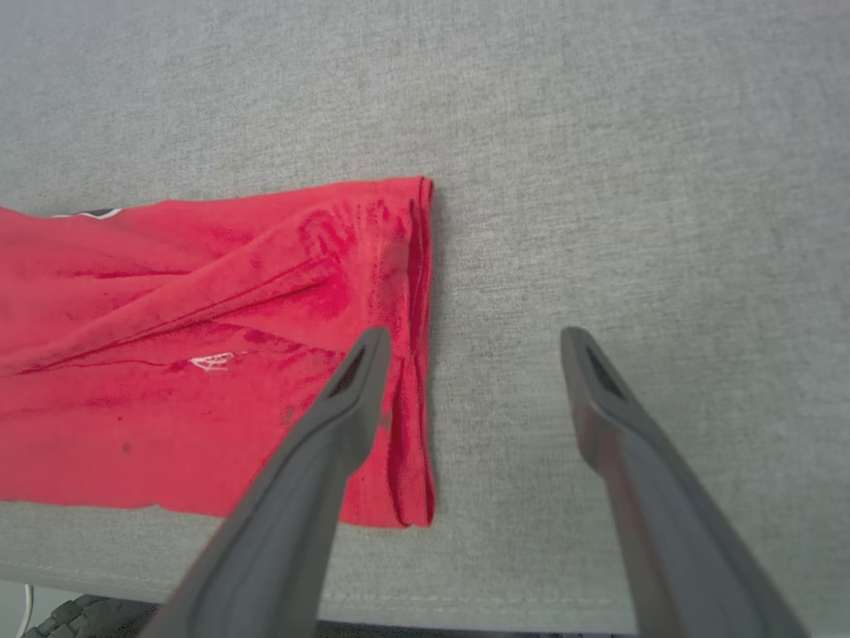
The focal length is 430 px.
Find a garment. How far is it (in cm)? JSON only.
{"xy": [131, 335], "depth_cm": 16.7}
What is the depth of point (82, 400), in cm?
17.6
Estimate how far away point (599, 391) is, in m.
0.08
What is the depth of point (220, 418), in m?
0.16
